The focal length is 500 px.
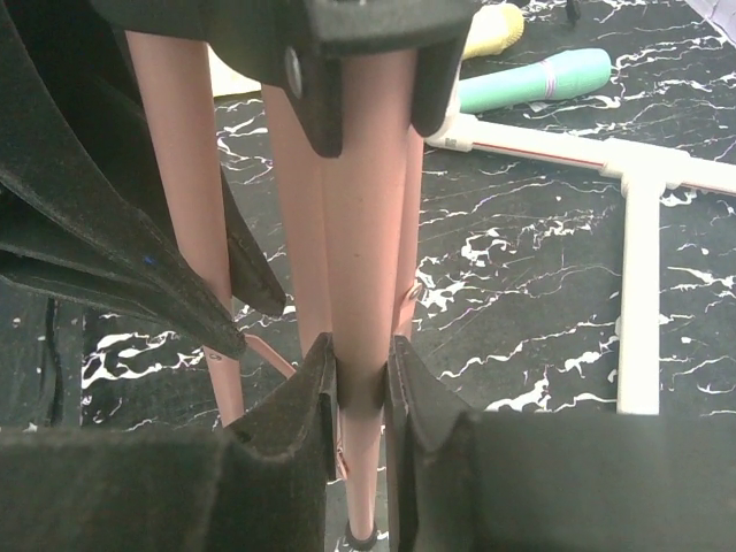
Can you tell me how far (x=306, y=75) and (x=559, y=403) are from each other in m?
0.332

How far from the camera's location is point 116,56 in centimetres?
11.7

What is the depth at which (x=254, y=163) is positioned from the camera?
0.476 m

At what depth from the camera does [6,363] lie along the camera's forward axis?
37.6cm

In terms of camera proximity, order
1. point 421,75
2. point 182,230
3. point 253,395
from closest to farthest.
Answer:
point 421,75 → point 182,230 → point 253,395

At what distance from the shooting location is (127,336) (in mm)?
384

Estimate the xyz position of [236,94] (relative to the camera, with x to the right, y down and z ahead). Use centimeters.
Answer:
(-13.9, -19.1, 52.7)

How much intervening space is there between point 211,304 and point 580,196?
0.391 m

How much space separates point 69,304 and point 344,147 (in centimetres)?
39.7

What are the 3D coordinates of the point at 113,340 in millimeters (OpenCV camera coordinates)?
(-196, 50, 382)

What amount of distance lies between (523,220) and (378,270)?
0.355 m

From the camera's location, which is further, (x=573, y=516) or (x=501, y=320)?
(x=501, y=320)

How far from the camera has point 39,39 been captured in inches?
4.19

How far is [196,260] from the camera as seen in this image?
13.7cm

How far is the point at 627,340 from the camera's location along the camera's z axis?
1.158 feet

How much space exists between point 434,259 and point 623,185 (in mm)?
181

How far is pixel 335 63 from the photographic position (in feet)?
0.242

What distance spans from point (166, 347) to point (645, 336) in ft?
1.153

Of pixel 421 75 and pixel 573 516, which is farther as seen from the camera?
pixel 421 75

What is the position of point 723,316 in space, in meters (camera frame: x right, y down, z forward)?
(0.276, 0.032, 0.381)

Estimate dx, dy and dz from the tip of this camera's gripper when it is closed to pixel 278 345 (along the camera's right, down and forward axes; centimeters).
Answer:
(-6.6, 3.2, 22.8)

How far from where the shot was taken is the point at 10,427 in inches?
13.83

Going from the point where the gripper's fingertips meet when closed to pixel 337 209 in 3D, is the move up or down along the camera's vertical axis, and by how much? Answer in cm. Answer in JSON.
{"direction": "up", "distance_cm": 3.4}

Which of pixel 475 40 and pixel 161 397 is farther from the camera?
pixel 475 40

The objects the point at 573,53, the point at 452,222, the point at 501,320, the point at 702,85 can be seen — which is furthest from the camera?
the point at 702,85

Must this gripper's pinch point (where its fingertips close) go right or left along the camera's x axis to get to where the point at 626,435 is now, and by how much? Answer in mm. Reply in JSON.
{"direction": "right", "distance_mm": 18}

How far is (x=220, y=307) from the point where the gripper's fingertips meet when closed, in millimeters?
45
